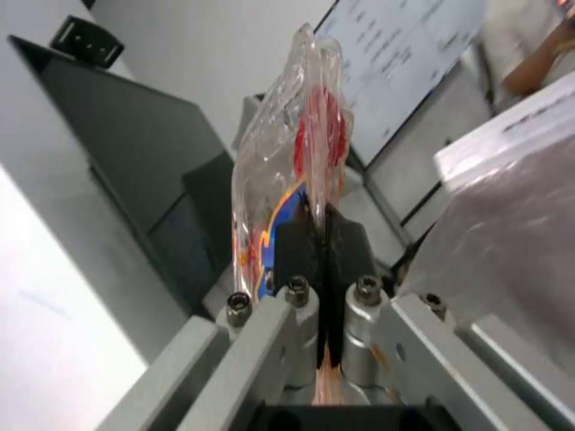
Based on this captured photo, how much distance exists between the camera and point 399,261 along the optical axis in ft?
9.284

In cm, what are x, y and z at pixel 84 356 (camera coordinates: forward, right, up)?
(74.0, -52.3, -27.3)

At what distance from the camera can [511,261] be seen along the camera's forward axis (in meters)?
0.280

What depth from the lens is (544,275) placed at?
0.876 feet

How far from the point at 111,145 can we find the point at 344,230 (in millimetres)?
752

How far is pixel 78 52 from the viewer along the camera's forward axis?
1.031 m

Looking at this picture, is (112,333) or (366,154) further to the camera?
(366,154)

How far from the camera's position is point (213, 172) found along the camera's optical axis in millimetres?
1189

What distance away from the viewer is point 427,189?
9.283ft

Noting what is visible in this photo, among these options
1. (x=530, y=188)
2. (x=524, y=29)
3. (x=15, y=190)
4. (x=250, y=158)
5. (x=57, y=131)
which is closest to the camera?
(x=250, y=158)

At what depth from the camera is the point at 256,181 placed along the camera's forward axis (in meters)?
0.155

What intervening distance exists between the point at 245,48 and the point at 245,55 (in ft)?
0.152

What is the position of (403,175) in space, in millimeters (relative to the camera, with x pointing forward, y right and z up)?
(2832, 1135, 289)

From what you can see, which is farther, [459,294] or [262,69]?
[262,69]

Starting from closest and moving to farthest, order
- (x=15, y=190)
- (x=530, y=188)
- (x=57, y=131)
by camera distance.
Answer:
(x=530, y=188) < (x=15, y=190) < (x=57, y=131)

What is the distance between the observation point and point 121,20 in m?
3.030

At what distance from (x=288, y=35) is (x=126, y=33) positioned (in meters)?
1.738

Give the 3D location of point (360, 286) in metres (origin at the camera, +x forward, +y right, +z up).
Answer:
(0.089, 0.022, -0.016)

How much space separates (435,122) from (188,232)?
8.717ft

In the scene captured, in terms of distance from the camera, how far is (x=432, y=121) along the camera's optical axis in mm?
2750

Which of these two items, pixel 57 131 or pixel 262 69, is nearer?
pixel 57 131

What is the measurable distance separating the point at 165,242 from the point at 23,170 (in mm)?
396
